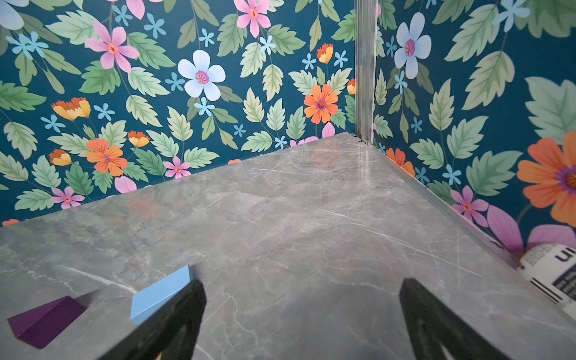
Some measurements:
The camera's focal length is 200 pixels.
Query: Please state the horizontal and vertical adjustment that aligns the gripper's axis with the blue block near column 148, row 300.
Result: left: 16.3 centimeters, down: 12.5 centimeters
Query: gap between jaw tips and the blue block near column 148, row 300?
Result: 22.0 centimeters
